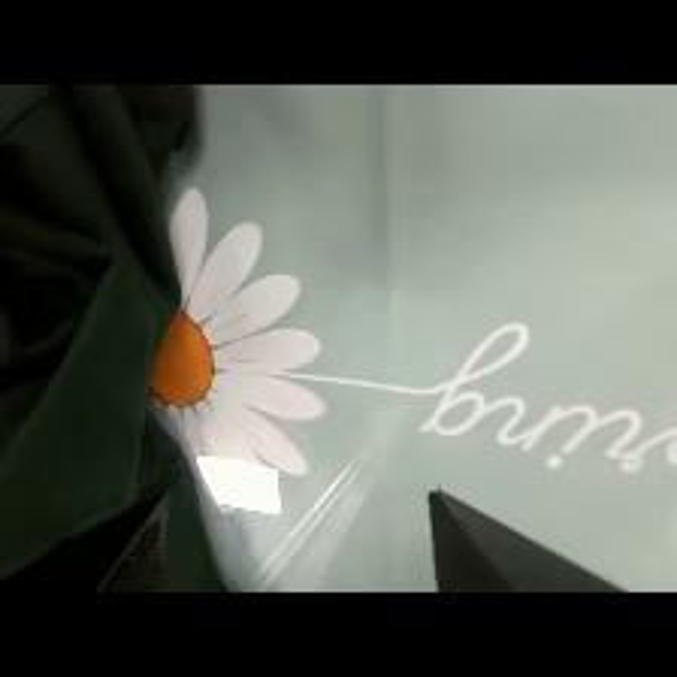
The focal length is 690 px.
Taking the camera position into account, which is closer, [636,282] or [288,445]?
[636,282]

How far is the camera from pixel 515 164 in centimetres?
18.1

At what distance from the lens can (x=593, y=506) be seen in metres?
0.208

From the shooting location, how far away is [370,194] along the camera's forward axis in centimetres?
20.1

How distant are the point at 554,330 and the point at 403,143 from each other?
0.067 meters

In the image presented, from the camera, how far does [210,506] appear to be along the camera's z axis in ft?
0.921

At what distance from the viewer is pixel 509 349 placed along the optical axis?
0.201 m

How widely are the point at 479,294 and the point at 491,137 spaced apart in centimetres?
4.3

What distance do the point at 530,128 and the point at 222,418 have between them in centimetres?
14.3

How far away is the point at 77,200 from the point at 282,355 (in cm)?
8.5

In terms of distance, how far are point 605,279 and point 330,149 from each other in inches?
3.30

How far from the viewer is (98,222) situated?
0.761ft

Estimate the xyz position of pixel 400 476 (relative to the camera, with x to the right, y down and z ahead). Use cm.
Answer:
(3.6, 3.4, 23.4)

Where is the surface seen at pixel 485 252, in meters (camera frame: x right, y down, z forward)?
(0.053, -0.035, 0.193)

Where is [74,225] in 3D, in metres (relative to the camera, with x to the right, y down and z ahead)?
(-0.074, -0.051, 0.232)

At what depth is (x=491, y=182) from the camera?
7.30 inches

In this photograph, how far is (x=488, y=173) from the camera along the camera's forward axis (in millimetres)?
185

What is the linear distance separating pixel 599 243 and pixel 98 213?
0.508 feet

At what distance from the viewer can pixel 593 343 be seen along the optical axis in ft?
0.623
